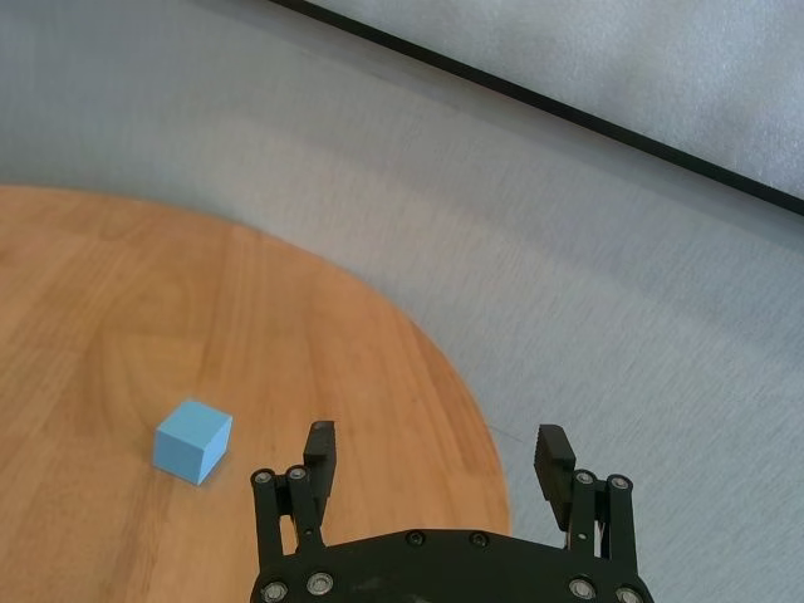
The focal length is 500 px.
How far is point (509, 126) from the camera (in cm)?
47.8
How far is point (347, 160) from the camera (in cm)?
53.5
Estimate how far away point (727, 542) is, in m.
0.58
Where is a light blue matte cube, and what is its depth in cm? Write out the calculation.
Location: (191, 442)
Opposite edges: (176, 474), (206, 406)
Apparent size = sqrt((206 - 176)^2 + (474 - 406)^2) = 74 px
Actual size: about 4.0 cm
Depth = focal length * actual size / apparent size = 500 * 4.0 / 74 = 27.0 cm
